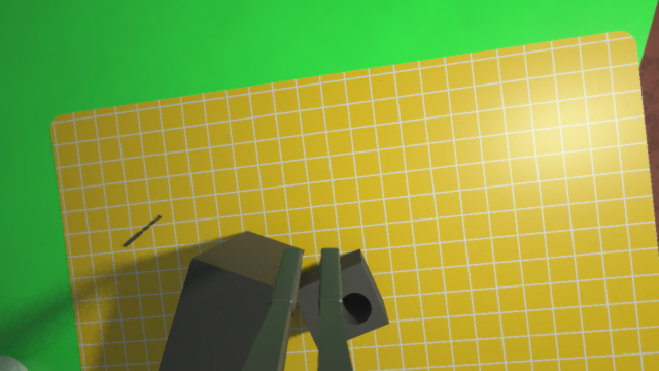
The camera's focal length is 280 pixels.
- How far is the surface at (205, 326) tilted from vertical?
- 90°
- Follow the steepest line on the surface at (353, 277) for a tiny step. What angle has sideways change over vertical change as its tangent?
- 90°
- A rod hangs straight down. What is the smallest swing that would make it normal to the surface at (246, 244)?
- 90°
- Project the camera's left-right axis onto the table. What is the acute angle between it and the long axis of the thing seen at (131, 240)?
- 39°
